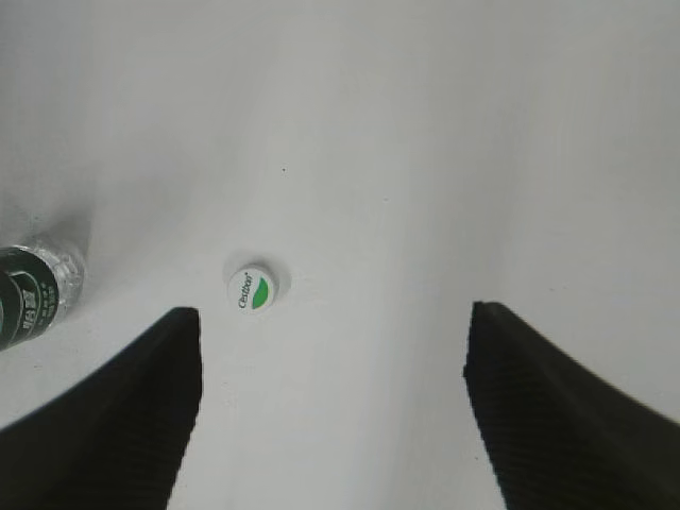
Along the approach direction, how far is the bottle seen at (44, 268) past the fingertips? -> I'd say 19.1 centimetres.
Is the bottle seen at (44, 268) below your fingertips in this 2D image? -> No.
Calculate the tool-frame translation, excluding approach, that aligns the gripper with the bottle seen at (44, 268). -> You'd move 17.7 centimetres left and 7.8 centimetres down.
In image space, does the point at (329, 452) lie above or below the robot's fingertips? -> The point at (329, 452) appears below the robot's fingertips in the photo.
